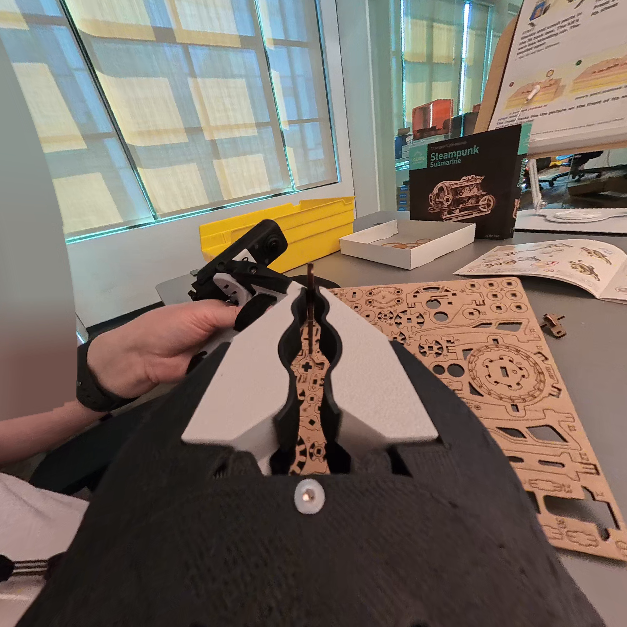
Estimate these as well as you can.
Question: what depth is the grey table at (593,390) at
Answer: approx. 17.9 cm

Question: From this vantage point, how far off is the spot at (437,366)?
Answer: approx. 18.1 cm

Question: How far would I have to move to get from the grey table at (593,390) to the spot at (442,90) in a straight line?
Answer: approx. 553.8 cm

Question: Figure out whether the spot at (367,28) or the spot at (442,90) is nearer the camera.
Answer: the spot at (367,28)

